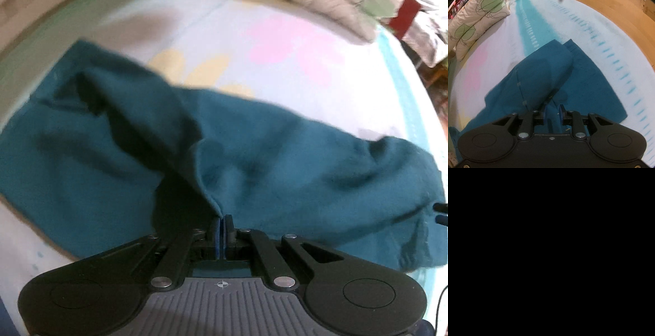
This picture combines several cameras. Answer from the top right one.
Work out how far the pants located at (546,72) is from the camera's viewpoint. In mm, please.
Looks like 175 millimetres.
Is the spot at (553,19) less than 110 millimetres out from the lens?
no
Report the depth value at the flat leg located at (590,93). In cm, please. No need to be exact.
About 16 centimetres.
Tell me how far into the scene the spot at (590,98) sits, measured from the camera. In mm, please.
About 156 millimetres from the camera.
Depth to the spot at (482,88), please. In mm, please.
Close to 270 millimetres.
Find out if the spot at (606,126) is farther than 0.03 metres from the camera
yes
